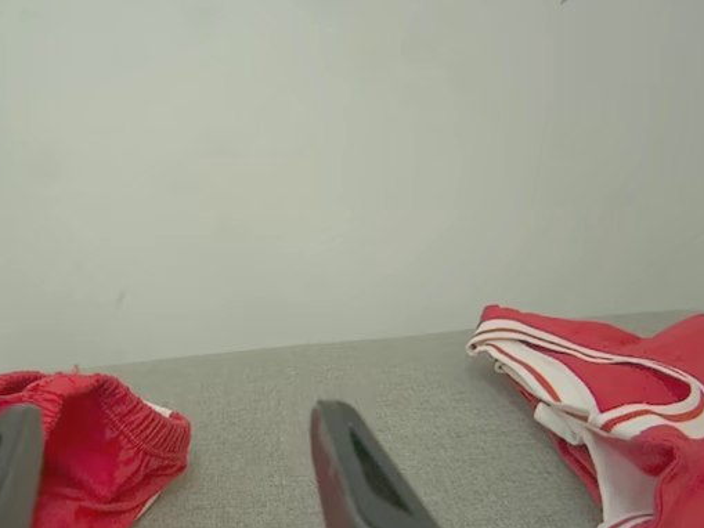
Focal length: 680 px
How far does the point at (6, 256) sit from the point at (293, 53) (metres)? Use a full sentence.
distance from the point at (293, 53) to the point at (6, 256) is roughly 0.298 meters
Depth of the point at (180, 46) from the viewer (metres)? Use a full sentence.
The camera is separated from the point at (180, 46) by 0.556 meters.
Tell me the distance between the point at (180, 46) and the point at (487, 20). Measure in metres. Use a full sentence.
Between the point at (180, 46) and the point at (487, 20), the distance is 0.233 meters.
Distance of the point at (6, 256) from the lens (metres)? Use a full sentence.
From the viewpoint of this photo, the point at (6, 256) is 0.572 meters away.
Check: the point at (127, 263) nearer than 1 meter to camera?
yes
Quick sanity check: the point at (487, 20) more than 0.39 meters out from the camera?
yes
Give me the range from the camera to the point at (602, 271). Measure in metres. Use a full sentence.
Judging by eye, the point at (602, 271) is 0.650 meters from the camera.
Depth estimate for the point at (306, 108), please. Measure in metres. Use a full sentence.
The scene depth at the point at (306, 108) is 0.581 meters.
